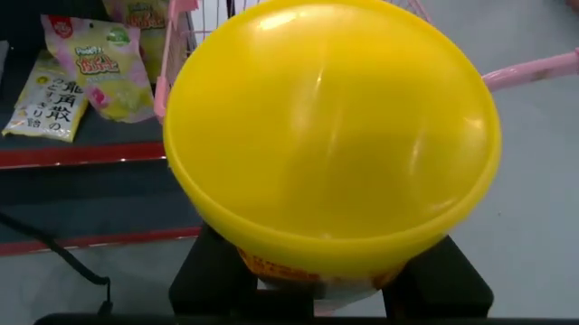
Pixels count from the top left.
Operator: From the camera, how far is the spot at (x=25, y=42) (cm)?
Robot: The depth is 70.7 centimetres.
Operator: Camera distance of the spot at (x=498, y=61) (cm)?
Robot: It's roughly 186.4 centimetres from the lens.
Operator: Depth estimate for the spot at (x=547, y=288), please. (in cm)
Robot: The depth is 112.0 centimetres.
